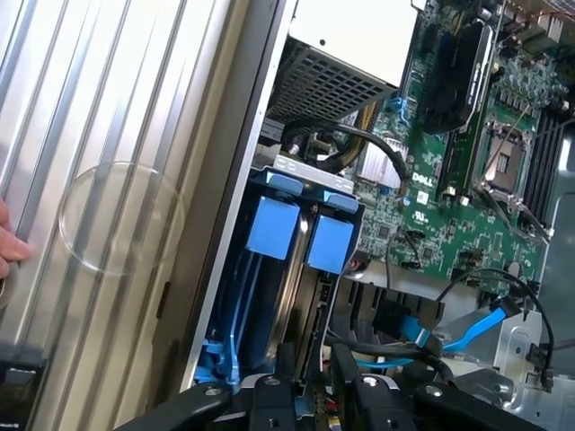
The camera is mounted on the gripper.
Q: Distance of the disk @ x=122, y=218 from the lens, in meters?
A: 0.297
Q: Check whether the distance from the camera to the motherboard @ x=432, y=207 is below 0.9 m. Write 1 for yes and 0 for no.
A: 1
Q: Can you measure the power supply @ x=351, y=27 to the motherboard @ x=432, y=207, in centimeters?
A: 25.0
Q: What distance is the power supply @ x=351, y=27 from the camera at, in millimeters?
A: 171
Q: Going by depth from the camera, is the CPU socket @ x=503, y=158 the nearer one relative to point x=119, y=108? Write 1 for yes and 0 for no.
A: 0
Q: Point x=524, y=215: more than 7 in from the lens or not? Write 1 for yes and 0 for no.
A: 1
